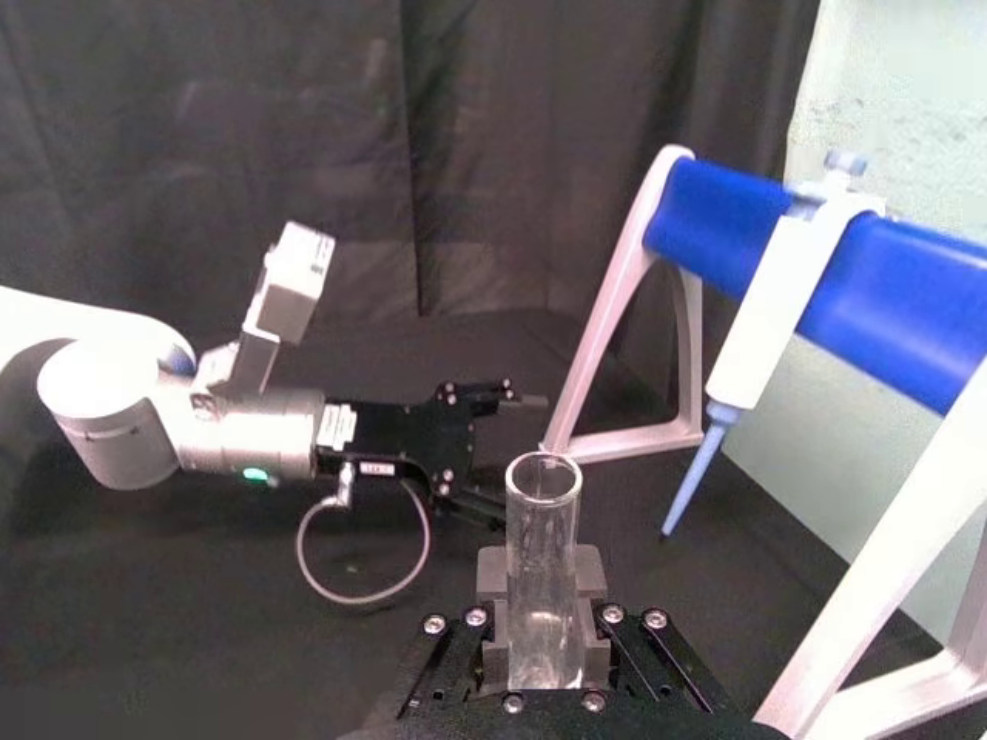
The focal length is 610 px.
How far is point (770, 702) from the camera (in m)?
0.32
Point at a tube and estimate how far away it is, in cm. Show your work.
Pixel: (543, 651)
Edge pixels: (508, 571), (574, 570)
Size in pixels = sqrt((574 - 508)^2 + (571 - 570)^2) = 66 px
Real size ≈ 1.5 cm
Distance from the camera = focal length * real size / size in pixels = 610 * 1.5 / 66 = 13.9 cm
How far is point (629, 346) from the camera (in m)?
0.92
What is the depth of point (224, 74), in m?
0.62
